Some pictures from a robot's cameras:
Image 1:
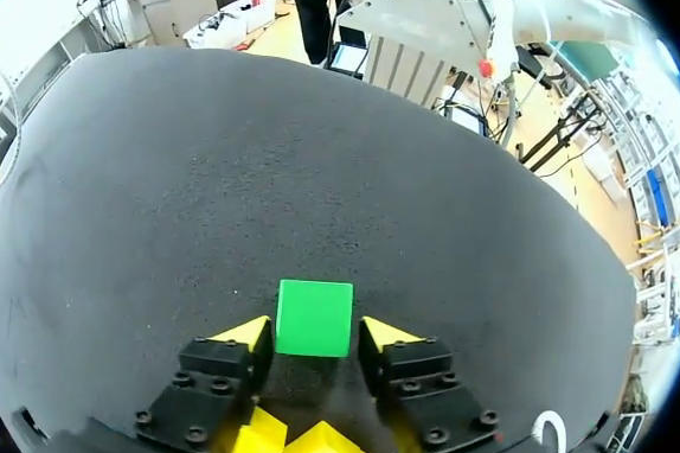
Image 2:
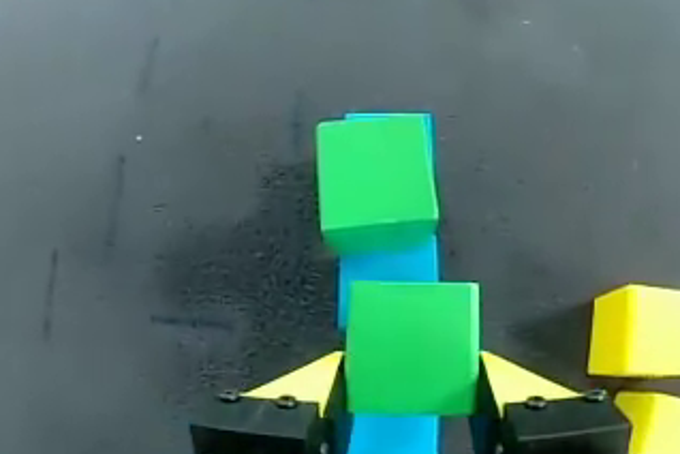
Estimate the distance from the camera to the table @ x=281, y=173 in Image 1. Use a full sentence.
Measured from the camera, the table @ x=281, y=173 in Image 1 is 0.151 m away.

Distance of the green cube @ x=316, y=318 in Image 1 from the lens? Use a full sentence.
The camera sees the green cube @ x=316, y=318 in Image 1 at a depth of 0.095 m.

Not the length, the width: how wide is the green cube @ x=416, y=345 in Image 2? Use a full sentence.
The width of the green cube @ x=416, y=345 in Image 2 is 0.031 m.

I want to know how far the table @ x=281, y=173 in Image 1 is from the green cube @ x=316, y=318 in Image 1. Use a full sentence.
In the real scene, the table @ x=281, y=173 in Image 1 and the green cube @ x=316, y=318 in Image 1 are separated by 0.091 m, point to point.

